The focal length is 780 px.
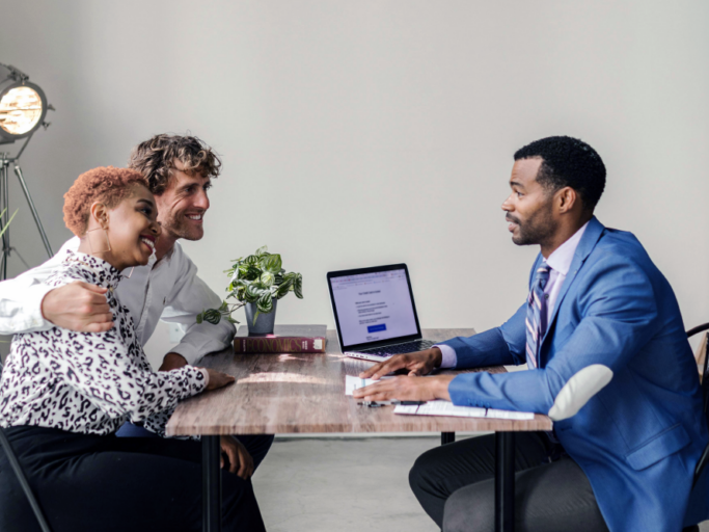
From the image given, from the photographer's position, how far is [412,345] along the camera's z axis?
7.98ft

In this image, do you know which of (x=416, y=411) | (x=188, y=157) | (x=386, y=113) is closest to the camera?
(x=416, y=411)

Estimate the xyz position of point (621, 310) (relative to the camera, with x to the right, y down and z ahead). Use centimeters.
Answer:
(57, 10, 169)

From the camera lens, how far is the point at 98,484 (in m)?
1.62

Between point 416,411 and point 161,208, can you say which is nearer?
point 416,411

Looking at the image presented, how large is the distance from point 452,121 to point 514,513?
256cm

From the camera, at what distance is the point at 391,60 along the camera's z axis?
3866 mm

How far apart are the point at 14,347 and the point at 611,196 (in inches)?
123

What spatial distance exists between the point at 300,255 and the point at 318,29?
3.66ft

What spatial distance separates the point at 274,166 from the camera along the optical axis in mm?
3870

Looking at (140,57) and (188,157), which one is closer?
(188,157)

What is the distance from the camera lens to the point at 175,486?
1.67 m

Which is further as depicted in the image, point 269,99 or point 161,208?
point 269,99

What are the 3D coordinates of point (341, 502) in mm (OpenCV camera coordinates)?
(-56, 966, 3191)

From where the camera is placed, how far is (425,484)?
7.14 ft

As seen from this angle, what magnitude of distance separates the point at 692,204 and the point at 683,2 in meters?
0.99

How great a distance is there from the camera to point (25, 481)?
1550mm

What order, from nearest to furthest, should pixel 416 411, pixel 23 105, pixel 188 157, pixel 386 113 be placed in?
1. pixel 416 411
2. pixel 188 157
3. pixel 23 105
4. pixel 386 113

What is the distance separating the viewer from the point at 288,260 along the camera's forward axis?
3.93m

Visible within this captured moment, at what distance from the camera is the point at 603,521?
1.70m

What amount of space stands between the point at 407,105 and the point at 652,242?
1428 millimetres

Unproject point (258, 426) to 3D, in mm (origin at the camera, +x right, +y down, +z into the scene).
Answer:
(-184, 308, 1495)

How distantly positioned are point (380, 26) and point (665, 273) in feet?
6.24
